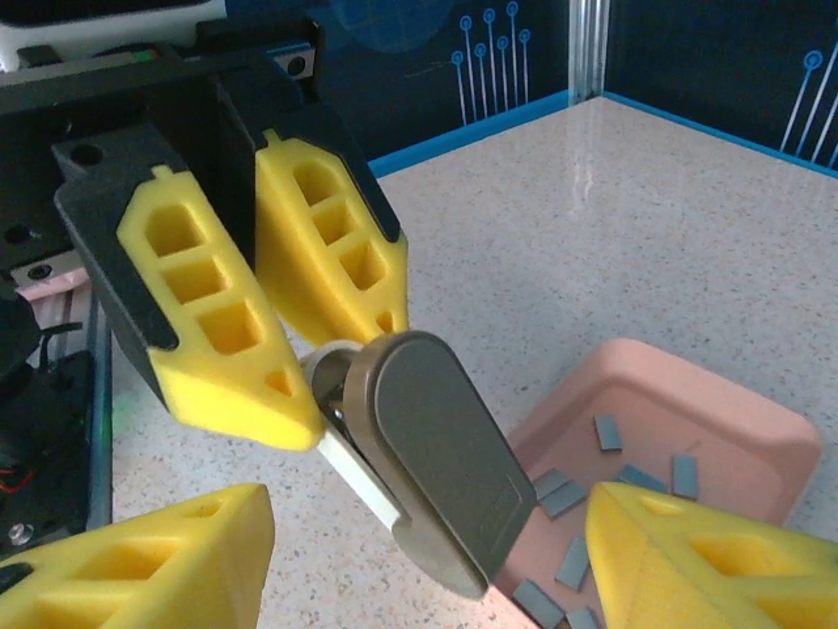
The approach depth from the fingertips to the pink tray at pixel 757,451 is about 17.0 centimetres.
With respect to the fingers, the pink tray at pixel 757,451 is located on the right.
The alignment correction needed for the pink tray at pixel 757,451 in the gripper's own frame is 19.9 centimetres to the right and 13.3 centimetres down.
